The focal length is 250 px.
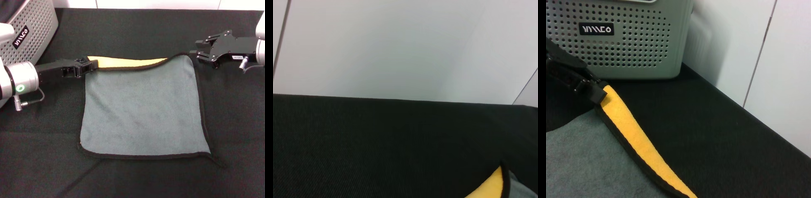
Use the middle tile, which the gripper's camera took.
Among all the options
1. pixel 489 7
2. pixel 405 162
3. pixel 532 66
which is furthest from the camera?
pixel 532 66

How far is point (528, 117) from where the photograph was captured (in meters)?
0.717

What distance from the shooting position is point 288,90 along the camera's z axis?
0.444 meters

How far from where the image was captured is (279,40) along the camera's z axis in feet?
1.300

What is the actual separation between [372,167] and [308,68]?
8.47 inches

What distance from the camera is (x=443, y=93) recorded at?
658 mm

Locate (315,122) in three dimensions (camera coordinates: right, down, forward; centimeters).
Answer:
(-13.1, 3.3, 37.7)

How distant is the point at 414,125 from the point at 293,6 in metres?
0.274

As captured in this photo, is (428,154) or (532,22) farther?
(532,22)

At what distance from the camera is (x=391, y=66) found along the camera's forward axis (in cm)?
52.4

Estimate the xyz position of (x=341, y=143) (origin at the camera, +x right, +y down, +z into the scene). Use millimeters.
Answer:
(-87, 61, 358)

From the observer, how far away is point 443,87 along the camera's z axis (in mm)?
643

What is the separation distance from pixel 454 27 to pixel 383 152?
0.326 m

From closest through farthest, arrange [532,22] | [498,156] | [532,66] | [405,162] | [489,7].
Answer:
1. [405,162]
2. [498,156]
3. [489,7]
4. [532,22]
5. [532,66]

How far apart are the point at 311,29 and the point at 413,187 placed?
0.949 feet

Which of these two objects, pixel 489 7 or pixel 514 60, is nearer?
pixel 489 7

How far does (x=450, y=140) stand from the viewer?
18.07 inches

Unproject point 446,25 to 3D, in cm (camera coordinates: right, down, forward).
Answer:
(9.1, -15.8, 53.2)

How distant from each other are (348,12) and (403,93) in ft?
0.749

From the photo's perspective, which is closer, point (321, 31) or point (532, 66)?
point (321, 31)

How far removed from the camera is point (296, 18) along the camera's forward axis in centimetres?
38.6

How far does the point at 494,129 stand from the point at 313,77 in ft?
1.310

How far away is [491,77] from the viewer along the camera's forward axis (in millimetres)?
721
